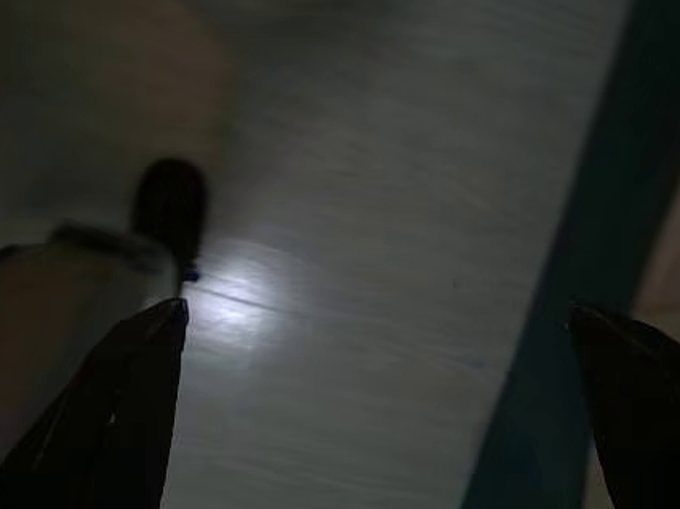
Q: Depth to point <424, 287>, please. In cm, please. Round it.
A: 70 cm
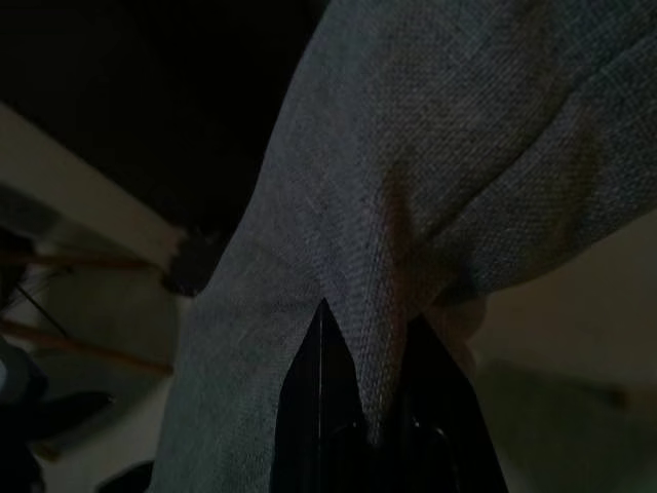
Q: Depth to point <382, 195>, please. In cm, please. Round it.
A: 7 cm
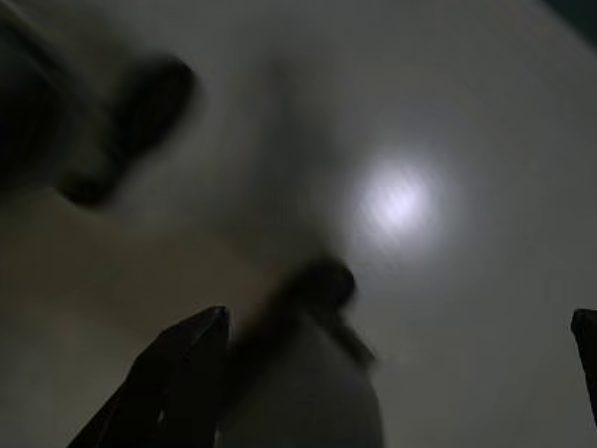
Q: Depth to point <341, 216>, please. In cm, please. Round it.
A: 65 cm
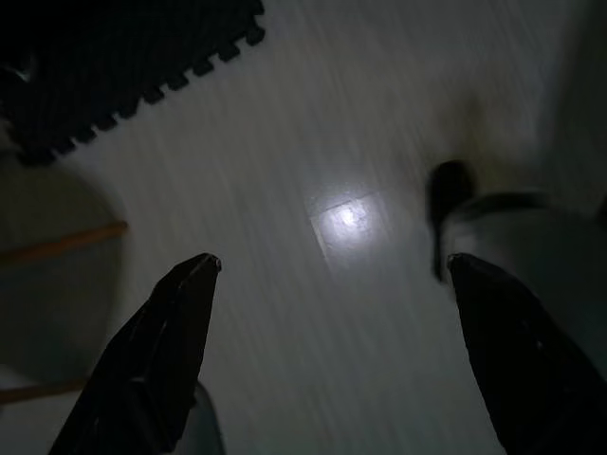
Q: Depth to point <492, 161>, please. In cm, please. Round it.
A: 54 cm
